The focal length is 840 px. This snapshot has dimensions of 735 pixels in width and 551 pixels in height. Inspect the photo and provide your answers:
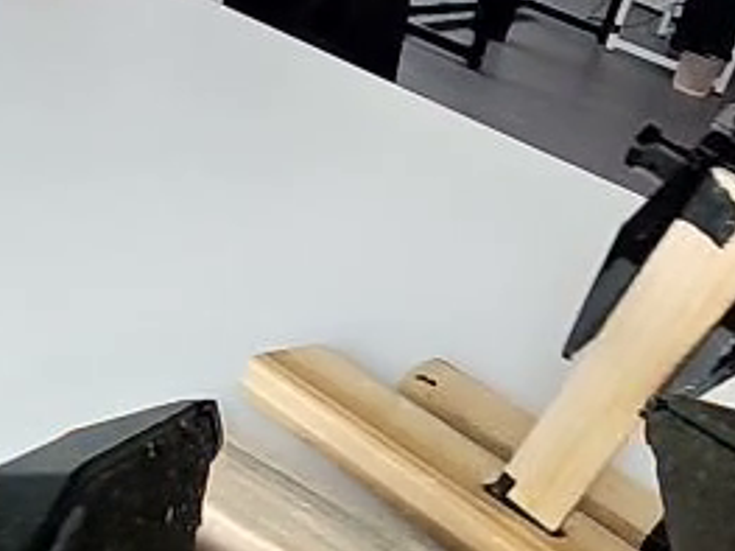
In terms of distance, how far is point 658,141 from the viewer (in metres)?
0.264

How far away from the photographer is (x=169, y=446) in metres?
0.087

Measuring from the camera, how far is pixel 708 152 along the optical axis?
24.7 cm

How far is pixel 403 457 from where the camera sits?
26.8 cm

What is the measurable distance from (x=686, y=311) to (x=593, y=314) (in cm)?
2.9

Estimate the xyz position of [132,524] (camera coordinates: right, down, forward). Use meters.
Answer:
(-0.021, 0.023, 0.076)

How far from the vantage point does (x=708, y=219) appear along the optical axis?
9.00 inches

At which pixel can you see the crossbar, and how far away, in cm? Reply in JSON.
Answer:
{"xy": [649, 337], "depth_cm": 23.5}

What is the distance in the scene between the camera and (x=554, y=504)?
0.828 feet

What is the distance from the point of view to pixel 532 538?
25.3cm

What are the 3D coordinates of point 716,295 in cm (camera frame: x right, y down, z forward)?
(9.7, 0.6, 23.0)

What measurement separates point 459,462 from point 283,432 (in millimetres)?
73

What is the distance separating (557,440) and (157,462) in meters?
0.187

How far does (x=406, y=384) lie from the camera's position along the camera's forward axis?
321 millimetres

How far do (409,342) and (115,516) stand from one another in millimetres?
312
